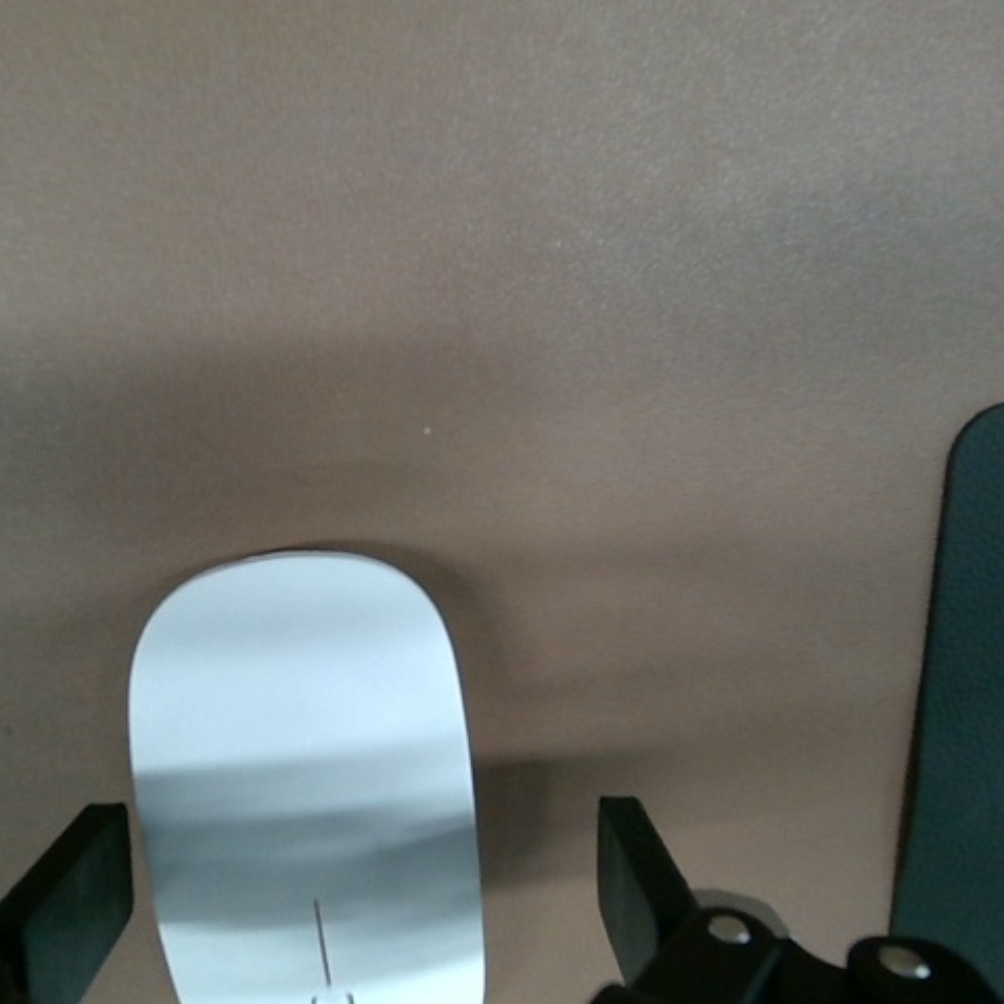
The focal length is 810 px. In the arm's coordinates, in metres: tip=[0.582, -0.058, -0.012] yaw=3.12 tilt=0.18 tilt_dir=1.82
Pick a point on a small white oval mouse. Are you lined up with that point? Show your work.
Small white oval mouse: pixel (310, 777)
Spot straight below the gripper: (367, 817)
Gap right in the image ≈ -0.009 m
Gap up in the image ≈ 0.021 m
Image right, in the arm's axes = (cos(yaw), sin(yaw)) = (cos(3.12), sin(3.12)) = (-1.000, 0.022)
Image up, in the arm's axes = (-sin(yaw), cos(yaw)) = (-0.022, -1.000)
Move = gap right * image right + gap up * image up = -0.009 * (-1.000, 0.022) + 0.021 * (-0.022, -1.000) = (0.009, -0.021) m
Target = tip + move = (0.582, -0.058) + (0.009, -0.021) = (0.591, -0.079) m
Distance to move = sqrt(0.009^2 + (-0.021)^2) = 0.023 m
Lined up (within 0.02 m)? 0.023 >= 0.02, so no
